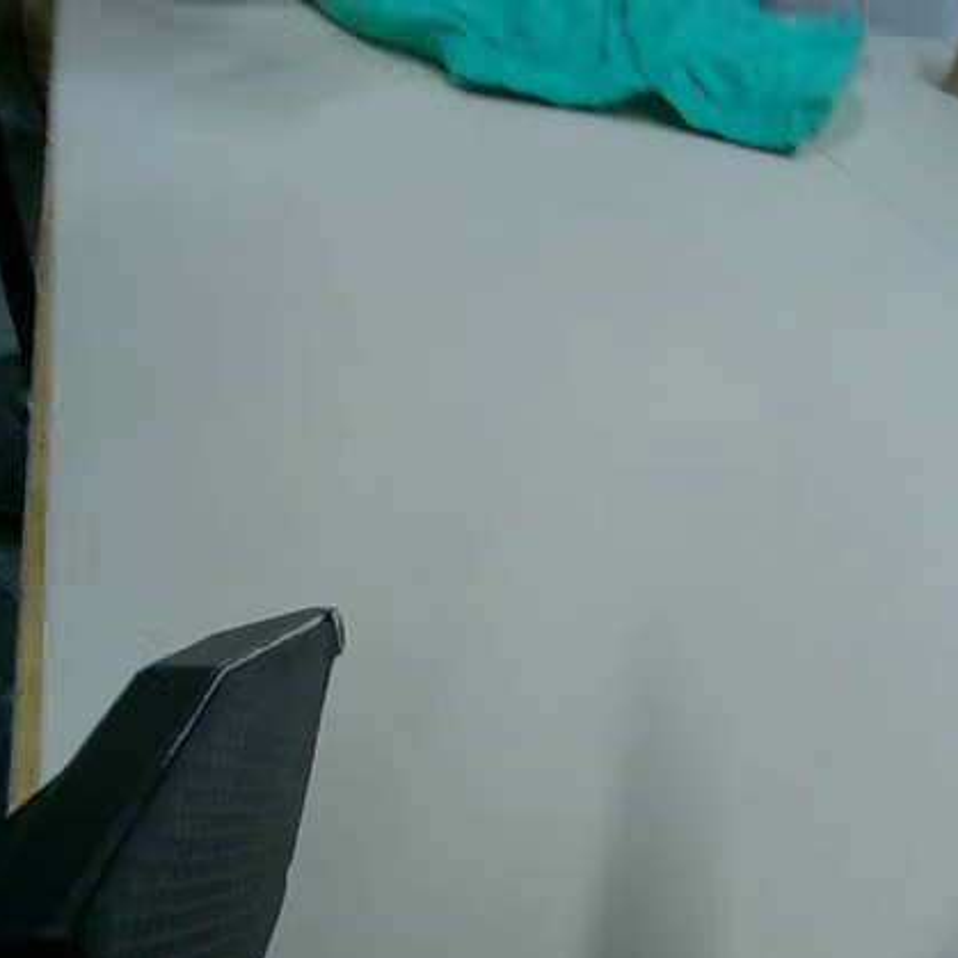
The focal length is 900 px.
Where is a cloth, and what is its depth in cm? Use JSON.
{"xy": [746, 74], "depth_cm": 49.5}
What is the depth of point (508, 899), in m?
0.151
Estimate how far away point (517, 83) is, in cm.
44.9
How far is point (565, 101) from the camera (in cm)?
45.8
